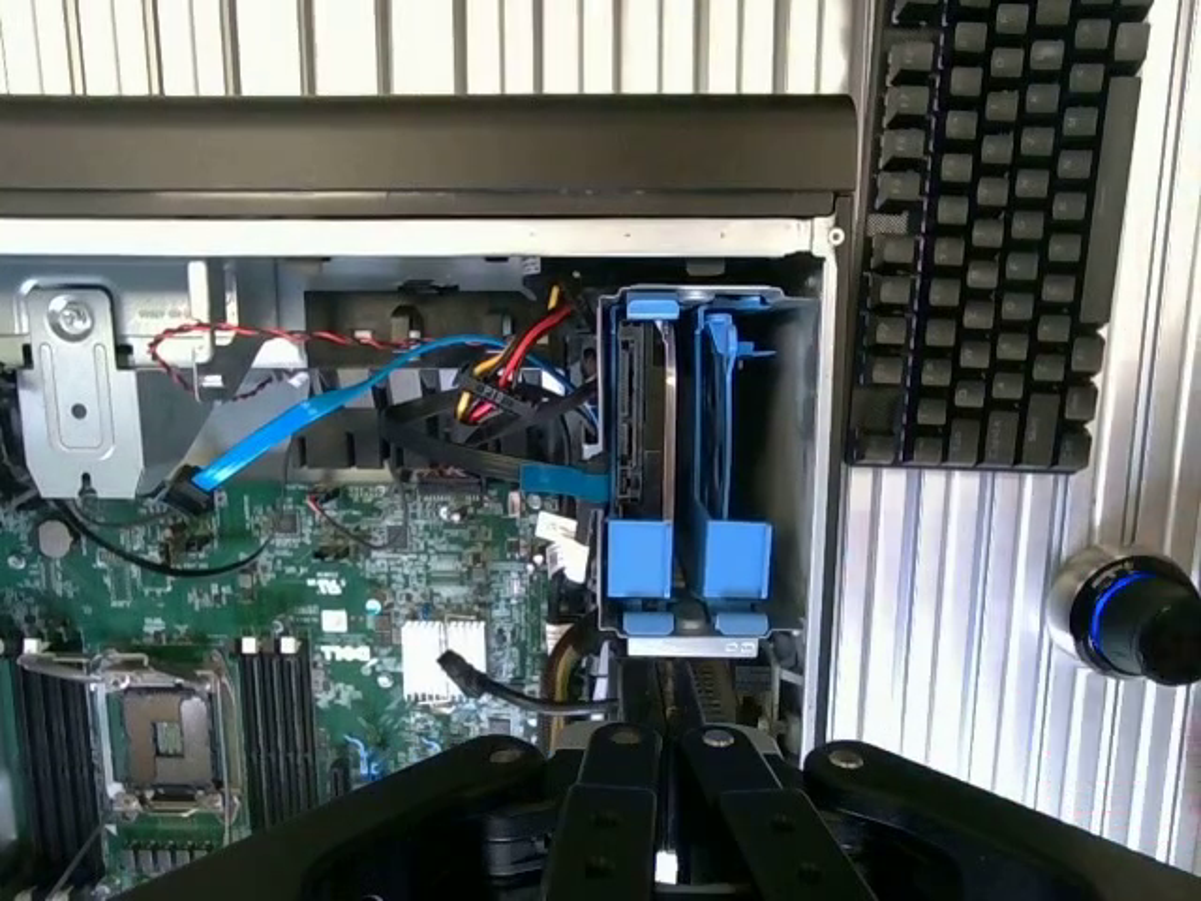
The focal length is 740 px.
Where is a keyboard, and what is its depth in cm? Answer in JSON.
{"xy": [984, 226], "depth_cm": 34.1}
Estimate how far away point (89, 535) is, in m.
0.36
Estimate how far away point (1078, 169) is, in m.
0.34
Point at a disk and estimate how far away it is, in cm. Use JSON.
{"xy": [661, 434], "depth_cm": 24.3}
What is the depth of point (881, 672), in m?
0.41
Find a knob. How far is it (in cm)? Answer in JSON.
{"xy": [1126, 614], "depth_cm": 36.0}
